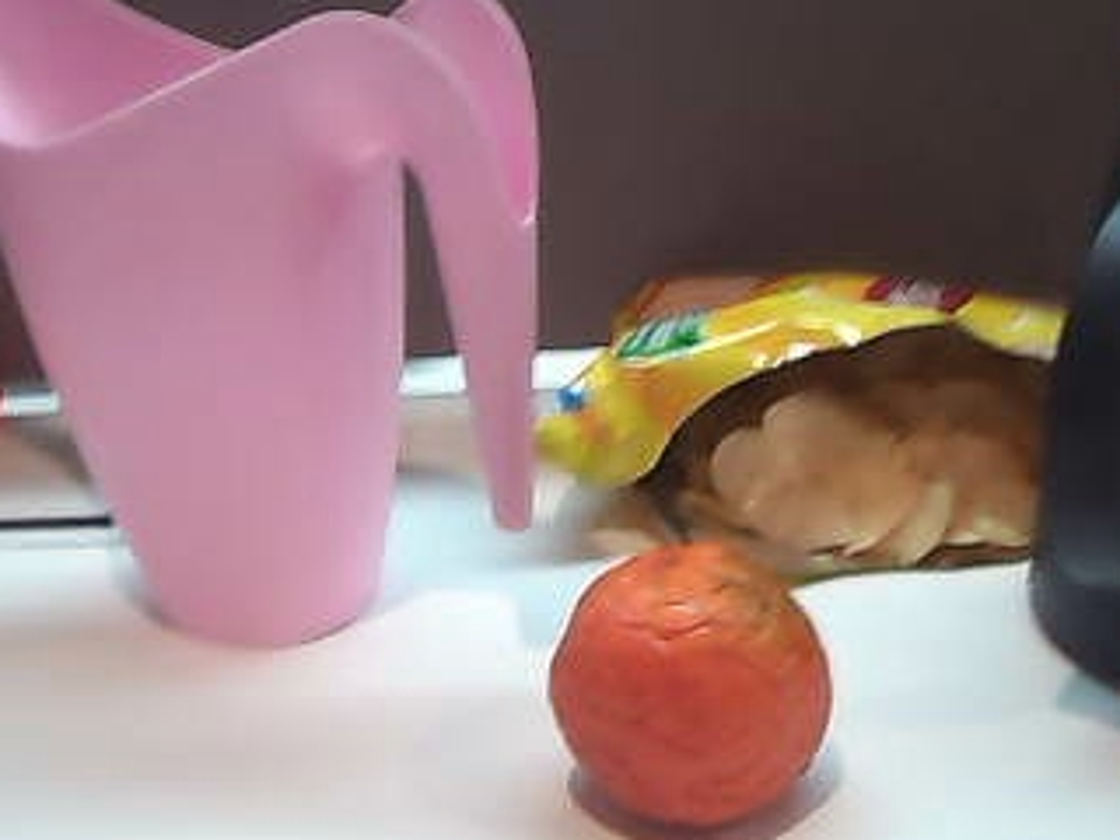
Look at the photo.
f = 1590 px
As for the orange and the pink watering can, the farther away is the pink watering can.
The orange has a width of 7 cm.
distance from the orange at [694, 687] to the pink watering can at [239, 302] is roughly 18 cm
